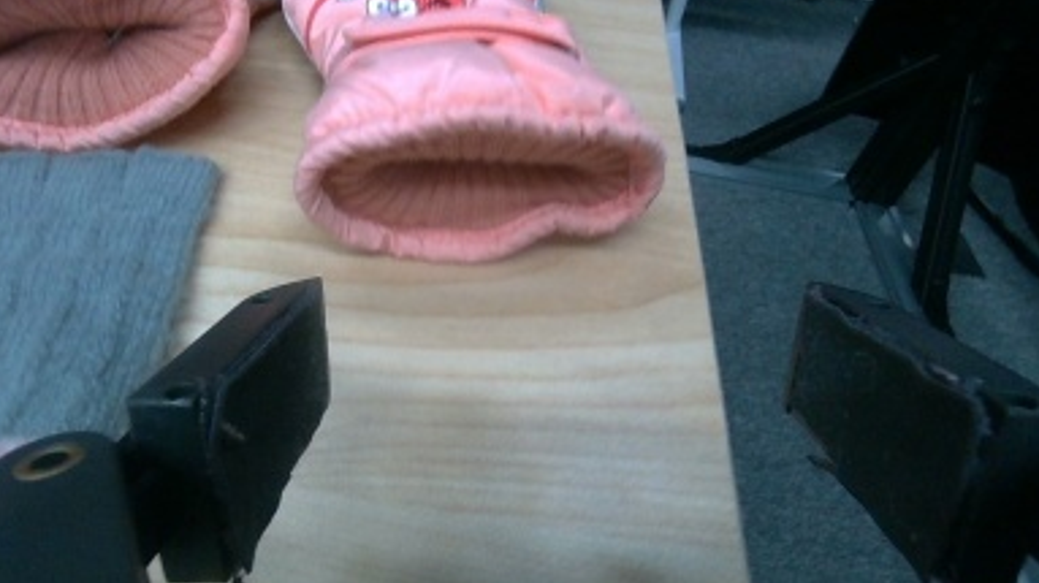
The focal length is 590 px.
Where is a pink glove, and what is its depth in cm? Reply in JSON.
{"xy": [484, 150], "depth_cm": 14.7}
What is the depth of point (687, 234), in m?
0.19
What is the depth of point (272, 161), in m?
0.20
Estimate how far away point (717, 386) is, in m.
0.15
